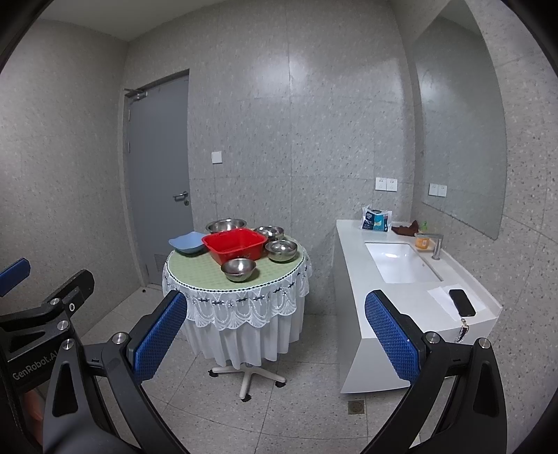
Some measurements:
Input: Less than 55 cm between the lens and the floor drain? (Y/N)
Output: N.
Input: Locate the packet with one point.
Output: [376, 220]
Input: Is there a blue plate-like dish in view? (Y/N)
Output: Y.
